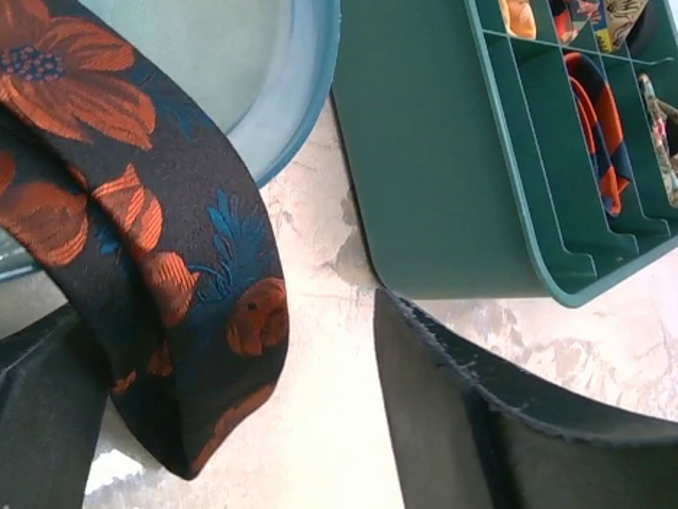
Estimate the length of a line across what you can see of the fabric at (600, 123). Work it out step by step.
Physical span ≈ 9.0 cm
Edges: (583, 55), (621, 202)
Apparent span = √((621 - 583)² + (202 - 55)²) = 152 px
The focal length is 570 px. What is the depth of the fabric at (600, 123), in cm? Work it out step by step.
Depth = focal length · physical span / apparent span = 570 · 9.0 / 152 = 33.8 cm
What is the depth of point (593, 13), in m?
0.34
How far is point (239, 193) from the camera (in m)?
0.12
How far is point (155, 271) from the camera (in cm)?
10.2
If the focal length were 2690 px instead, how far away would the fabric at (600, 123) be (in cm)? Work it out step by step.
Depth = focal length · physical span / apparent span = 2690 · 9.0 / 152 = 159.3 cm
